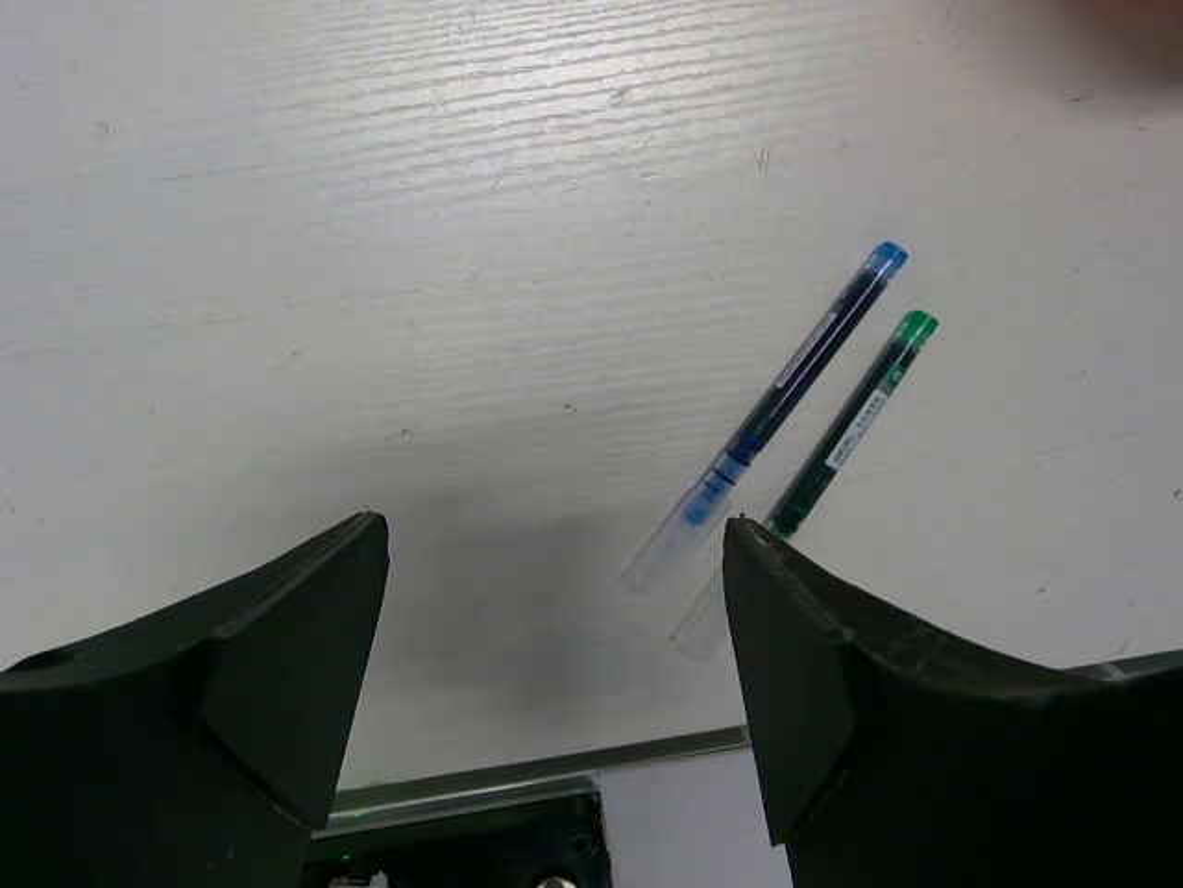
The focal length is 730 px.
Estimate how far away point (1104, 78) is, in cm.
22.6
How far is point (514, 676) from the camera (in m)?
0.27
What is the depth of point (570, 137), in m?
0.22
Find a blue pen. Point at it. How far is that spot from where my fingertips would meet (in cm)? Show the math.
Where the fingertips would meet: pixel (551, 533), depth ~ 14.9 cm
Blue pen: pixel (705, 504), depth ~ 24.8 cm
Forward = object depth - fingertip depth = 24.8 - 14.9 = 9.9 cm
Right of the fingertips ~ 4.9 cm
Down from the fingertips ~ 0.1 cm
Straight-line distance = sqrt(forward**2 + right**2 + down**2) = sqrt(9.9**2 + 4.9**2 + 0.1**2) = 11.0 cm
